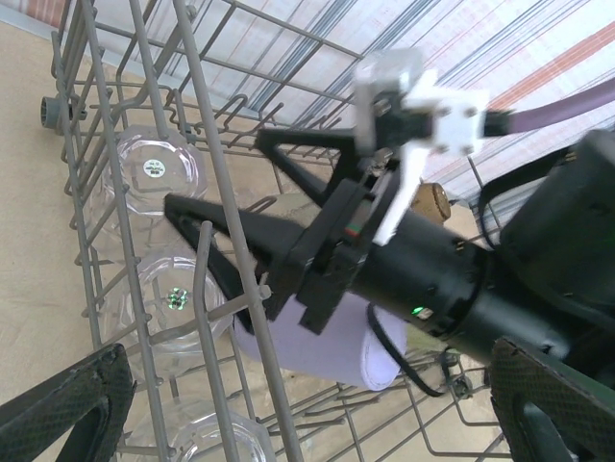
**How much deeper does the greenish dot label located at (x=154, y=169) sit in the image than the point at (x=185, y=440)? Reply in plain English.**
The distance from the camera to the greenish dot label located at (x=154, y=169) exceeds that to the point at (x=185, y=440) by 4.5cm.

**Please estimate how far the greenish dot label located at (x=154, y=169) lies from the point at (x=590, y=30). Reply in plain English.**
The greenish dot label located at (x=154, y=169) and the point at (x=590, y=30) are 61.1cm apart.

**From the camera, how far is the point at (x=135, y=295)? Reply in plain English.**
Looking through the camera, the point at (x=135, y=295) is about 17.7cm away.

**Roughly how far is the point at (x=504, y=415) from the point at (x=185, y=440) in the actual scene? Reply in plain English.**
A string stretched from the point at (x=504, y=415) to the point at (x=185, y=440) would measure 17.1cm.

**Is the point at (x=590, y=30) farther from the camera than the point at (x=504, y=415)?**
yep

